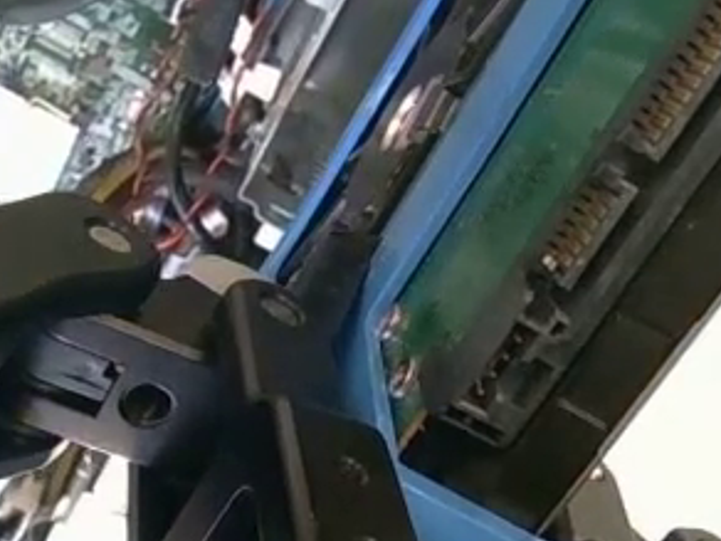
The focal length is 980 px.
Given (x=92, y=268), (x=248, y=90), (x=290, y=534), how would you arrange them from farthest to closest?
(x=248, y=90) > (x=92, y=268) > (x=290, y=534)

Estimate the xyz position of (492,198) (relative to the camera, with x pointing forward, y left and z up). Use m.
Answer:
(0.125, -0.017, 0.009)

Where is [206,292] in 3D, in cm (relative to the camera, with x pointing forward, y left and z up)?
(12.5, 2.0, -0.3)

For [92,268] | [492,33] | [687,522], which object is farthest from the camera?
[687,522]

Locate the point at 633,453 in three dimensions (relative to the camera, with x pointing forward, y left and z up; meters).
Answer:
(0.503, -0.142, -0.095)

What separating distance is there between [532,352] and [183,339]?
0.040 metres

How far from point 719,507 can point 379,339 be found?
0.459 meters

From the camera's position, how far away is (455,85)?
154mm

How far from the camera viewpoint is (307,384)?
4.29 inches

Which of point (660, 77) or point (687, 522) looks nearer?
point (660, 77)

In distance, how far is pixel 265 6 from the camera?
0.341 metres

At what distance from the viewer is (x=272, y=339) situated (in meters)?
0.114

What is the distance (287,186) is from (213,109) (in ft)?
0.315

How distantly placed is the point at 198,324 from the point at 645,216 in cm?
5.3

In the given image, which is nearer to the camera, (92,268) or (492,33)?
(92,268)

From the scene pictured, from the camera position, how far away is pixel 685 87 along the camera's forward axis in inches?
4.20

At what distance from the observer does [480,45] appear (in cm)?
15.2

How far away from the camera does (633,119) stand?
10.9cm

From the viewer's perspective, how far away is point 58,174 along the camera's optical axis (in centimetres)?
41.5

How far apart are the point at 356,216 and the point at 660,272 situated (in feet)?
0.206

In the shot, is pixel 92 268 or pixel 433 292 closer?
pixel 92 268

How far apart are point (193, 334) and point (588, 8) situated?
64mm

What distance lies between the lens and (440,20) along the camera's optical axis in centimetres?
17.7
